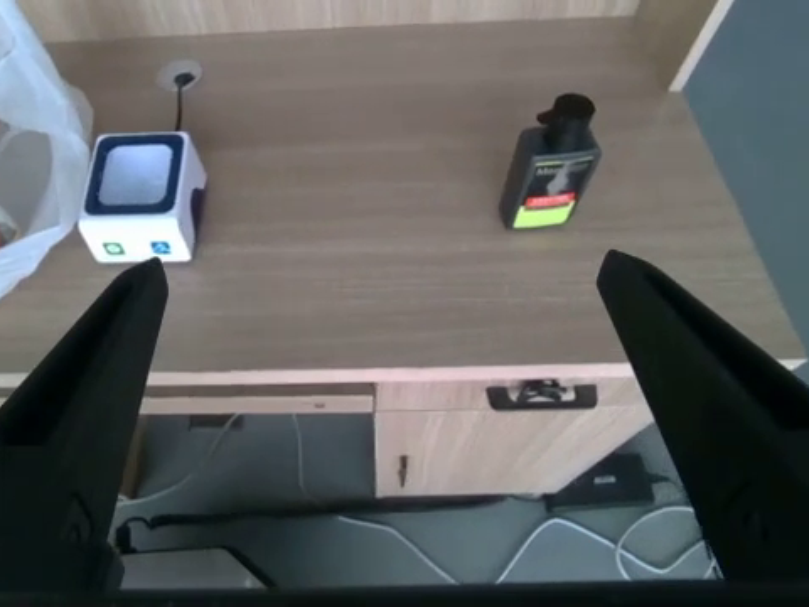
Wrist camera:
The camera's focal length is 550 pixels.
the black bottle at (x=548, y=169) breadth (mm)	68
the scanner at (x=142, y=199) → the black bottle at (x=548, y=169) length (mm)	352
